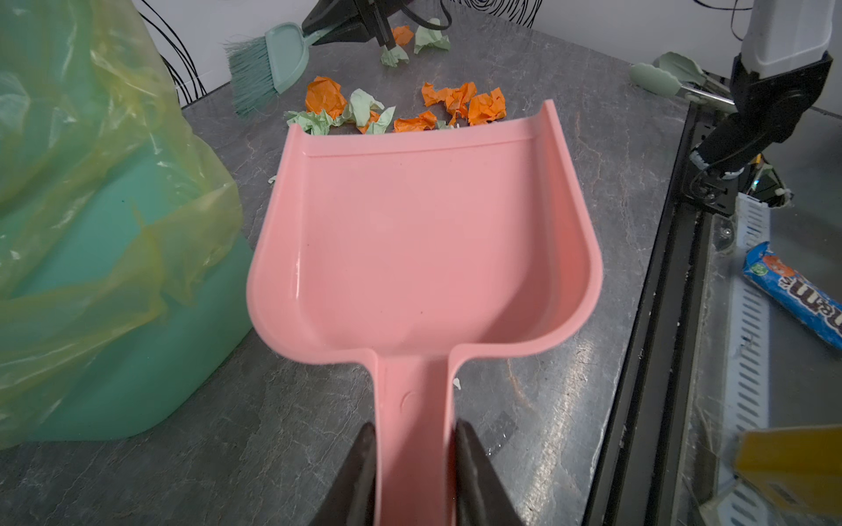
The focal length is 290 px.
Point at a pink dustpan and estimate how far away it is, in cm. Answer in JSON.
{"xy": [428, 260], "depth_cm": 14.2}
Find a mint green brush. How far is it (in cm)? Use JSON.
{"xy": [267, 61], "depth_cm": 38.2}
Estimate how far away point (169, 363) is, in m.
0.220
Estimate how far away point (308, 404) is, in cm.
27.4
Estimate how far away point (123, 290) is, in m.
0.114
